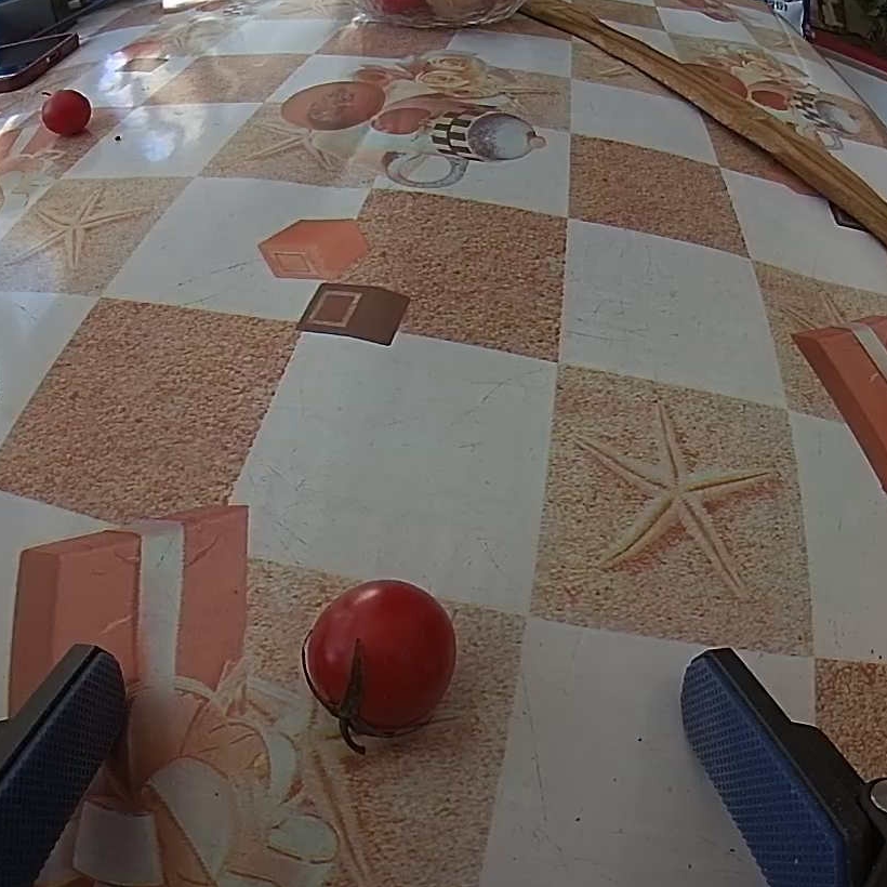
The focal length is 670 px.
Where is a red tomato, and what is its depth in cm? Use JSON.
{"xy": [378, 656], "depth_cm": 9.6}
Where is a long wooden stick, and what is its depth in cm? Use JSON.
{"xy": [630, 50], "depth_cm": 28.1}
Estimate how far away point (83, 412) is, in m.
0.15
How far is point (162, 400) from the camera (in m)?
0.15
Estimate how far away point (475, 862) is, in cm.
9.3
